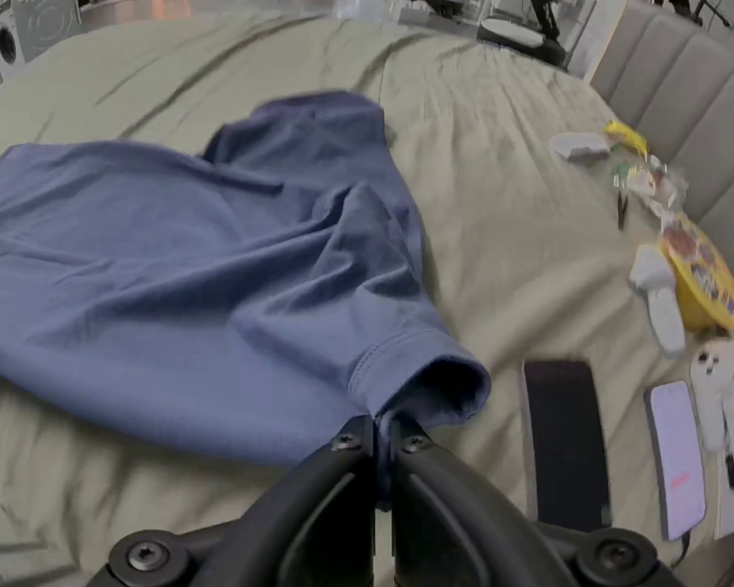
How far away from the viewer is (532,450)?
0.202m

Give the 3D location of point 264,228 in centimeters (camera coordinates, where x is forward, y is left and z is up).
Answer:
(26.7, 8.6, 5.4)

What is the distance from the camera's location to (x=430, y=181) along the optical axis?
0.343 metres

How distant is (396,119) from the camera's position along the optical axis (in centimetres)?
40.4

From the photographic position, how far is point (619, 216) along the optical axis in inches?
14.78

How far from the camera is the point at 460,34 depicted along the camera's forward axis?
241.2 centimetres

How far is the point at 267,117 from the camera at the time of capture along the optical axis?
12.86 inches

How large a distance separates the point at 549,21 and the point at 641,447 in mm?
2921

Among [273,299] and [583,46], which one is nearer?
[273,299]

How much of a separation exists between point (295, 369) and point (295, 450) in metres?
0.052

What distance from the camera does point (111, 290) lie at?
209mm

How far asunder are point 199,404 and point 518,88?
756mm

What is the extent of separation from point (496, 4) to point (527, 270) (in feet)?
14.542

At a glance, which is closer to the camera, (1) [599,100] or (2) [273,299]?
(2) [273,299]

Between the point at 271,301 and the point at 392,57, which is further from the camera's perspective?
the point at 392,57

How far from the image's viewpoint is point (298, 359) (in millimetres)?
202

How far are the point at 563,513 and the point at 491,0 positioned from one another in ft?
15.189

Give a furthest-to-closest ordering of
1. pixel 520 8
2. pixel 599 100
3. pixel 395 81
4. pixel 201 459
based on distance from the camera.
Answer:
pixel 520 8, pixel 599 100, pixel 395 81, pixel 201 459

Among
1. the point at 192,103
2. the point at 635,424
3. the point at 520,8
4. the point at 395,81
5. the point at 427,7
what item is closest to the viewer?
the point at 635,424

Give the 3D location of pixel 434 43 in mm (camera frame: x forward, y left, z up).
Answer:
(640, -157, 605)

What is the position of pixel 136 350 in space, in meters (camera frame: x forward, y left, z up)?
(0.195, 0.163, -0.041)

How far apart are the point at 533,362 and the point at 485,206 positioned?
0.178 meters

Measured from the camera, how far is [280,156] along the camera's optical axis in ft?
1.044
